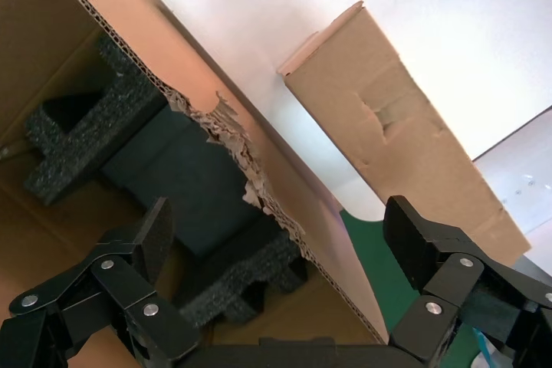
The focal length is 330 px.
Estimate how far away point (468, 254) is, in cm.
10.8
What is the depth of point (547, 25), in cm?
36.5
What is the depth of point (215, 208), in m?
0.51
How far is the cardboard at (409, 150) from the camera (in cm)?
16.2
